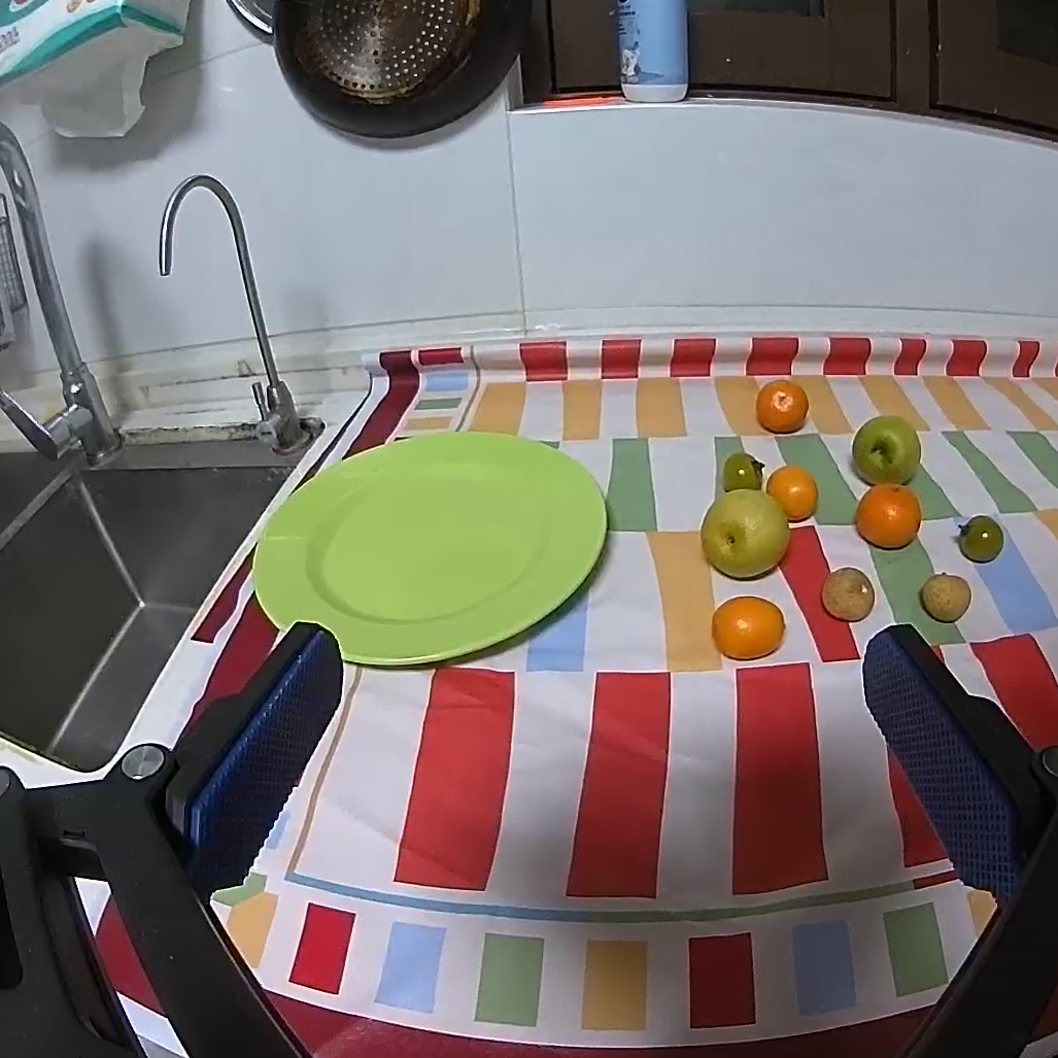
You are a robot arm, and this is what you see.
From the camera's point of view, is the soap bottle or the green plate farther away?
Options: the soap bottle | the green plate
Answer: the soap bottle
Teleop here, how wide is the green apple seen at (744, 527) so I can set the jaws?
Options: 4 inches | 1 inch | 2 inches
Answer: 2 inches
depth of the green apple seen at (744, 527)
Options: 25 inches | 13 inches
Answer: 13 inches
